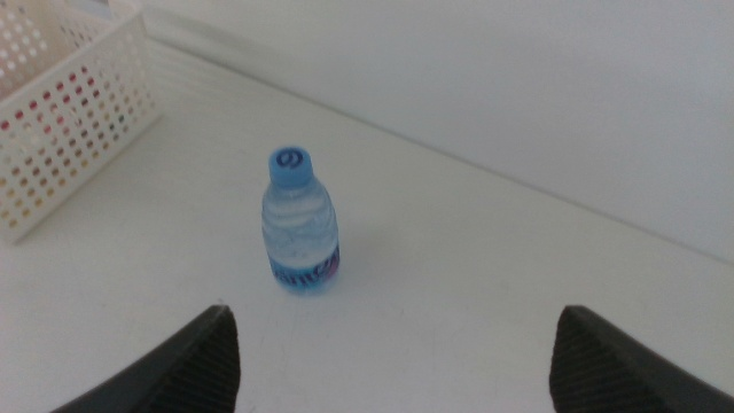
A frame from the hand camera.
1. If you had to point to where the basket located at (x=77, y=103) isn't, would you point left or right of centre?
right
2. Which of the image's two halves, right or left, should you print if you want the part of the basket located at (x=77, y=103) out of the print?
right
